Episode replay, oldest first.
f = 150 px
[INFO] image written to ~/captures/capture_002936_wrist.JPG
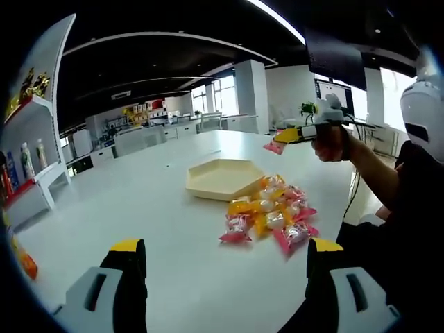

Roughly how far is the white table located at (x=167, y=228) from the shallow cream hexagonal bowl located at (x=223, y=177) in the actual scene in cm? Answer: 22.7
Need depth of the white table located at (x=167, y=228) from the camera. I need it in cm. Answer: 24.7
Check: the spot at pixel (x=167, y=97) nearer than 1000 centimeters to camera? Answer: Yes
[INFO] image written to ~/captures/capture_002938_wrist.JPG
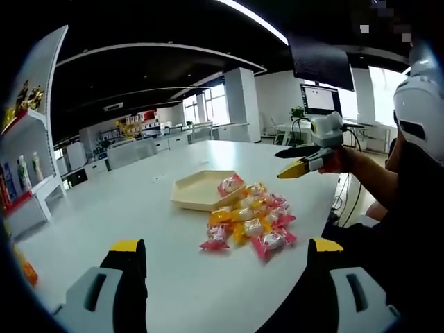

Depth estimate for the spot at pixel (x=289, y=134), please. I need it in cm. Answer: 218.3
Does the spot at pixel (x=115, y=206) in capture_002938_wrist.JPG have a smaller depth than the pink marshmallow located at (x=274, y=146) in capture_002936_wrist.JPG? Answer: No
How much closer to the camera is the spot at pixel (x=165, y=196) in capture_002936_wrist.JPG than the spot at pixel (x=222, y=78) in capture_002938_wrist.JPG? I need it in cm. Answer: 439.7
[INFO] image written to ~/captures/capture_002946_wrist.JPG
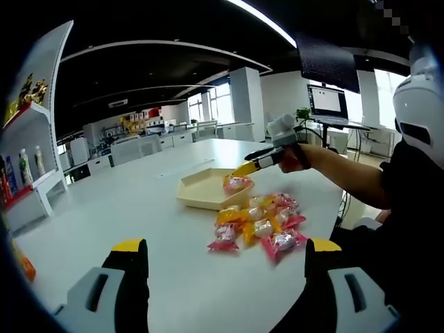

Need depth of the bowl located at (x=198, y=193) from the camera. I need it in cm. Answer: 40.1
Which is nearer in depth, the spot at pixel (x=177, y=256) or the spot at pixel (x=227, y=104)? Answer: spot at pixel (x=177, y=256)
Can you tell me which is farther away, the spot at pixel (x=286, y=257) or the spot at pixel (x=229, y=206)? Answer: spot at pixel (x=229, y=206)
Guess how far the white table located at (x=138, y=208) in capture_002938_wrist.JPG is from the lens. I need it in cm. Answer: 36.5
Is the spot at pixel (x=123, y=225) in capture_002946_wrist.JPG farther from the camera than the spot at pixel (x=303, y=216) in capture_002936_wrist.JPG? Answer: Yes
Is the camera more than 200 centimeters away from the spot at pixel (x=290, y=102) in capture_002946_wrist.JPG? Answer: Yes
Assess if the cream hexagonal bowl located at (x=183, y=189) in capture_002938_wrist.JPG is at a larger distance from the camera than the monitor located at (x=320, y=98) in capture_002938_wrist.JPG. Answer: No
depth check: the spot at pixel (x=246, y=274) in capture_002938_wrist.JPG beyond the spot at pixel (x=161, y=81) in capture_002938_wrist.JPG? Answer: No
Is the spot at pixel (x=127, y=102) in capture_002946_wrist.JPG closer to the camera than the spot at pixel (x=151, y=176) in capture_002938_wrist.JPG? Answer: No
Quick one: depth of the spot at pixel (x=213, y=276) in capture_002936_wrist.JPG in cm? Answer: 15.5
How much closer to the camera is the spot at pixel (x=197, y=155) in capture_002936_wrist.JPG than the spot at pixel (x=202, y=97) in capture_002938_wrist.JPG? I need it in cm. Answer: 480.4
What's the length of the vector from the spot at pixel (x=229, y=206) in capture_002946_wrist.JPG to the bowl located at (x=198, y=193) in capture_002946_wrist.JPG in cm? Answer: 13.0
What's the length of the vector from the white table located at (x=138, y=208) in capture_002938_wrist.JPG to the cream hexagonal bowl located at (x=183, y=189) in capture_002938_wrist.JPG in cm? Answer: 15.7
